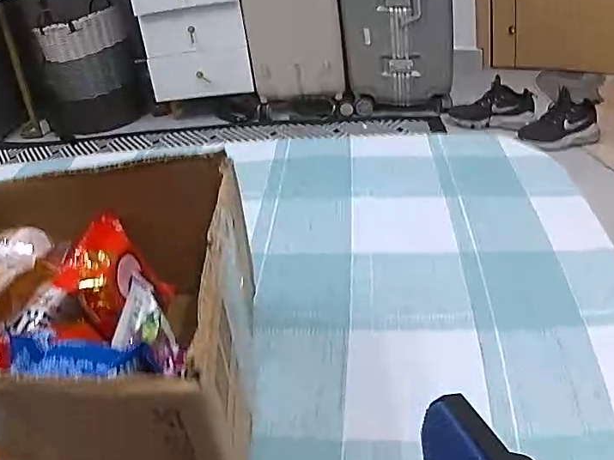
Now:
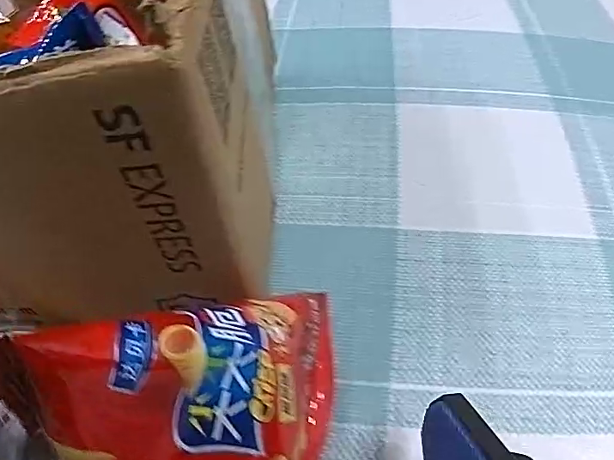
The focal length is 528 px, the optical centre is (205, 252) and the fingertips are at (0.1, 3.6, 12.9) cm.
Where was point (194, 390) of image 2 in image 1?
out of view
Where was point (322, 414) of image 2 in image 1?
out of view
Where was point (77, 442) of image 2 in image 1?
out of view
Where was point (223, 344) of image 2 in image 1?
out of view
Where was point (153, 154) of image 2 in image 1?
[185, 430]
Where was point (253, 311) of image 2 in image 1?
out of view
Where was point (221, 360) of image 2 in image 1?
out of view
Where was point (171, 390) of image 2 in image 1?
out of view
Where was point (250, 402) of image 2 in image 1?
out of view
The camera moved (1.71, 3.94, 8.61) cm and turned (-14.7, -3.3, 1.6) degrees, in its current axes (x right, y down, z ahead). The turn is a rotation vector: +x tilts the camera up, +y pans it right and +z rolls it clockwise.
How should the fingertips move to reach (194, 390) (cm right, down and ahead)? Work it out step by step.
Match in image 1: out of view, so can't triangulate
Depth by eye: about 12.0 cm
Right of the camera = (x - centre x) * depth / focal length = (194 - 205) * 12.0 / 528 = -0.2 cm
Down from the camera = (y - centre y) * depth / focal length = (390 - 252) * 12.0 / 528 = 3.1 cm
Offset = (right, down, depth) - fingertips = (-0.2, 3.1, 12.0) - (0.1, 3.6, 12.9) = (-0.3, -0.5, -0.9) cm
Between the fingers? yes
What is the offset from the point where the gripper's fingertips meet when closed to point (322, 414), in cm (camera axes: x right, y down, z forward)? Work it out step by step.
Match in image 1: out of view, so can't triangulate
Depth by eye: about 14.9 cm
Right of the camera: about 3.5 cm
Down from the camera: about 4.8 cm
Offset = (right, down, depth) - fingertips = (3.5, 4.8, 14.9) - (0.1, 3.6, 12.9) = (3.4, 1.2, 2.0) cm
Between the fingers? no
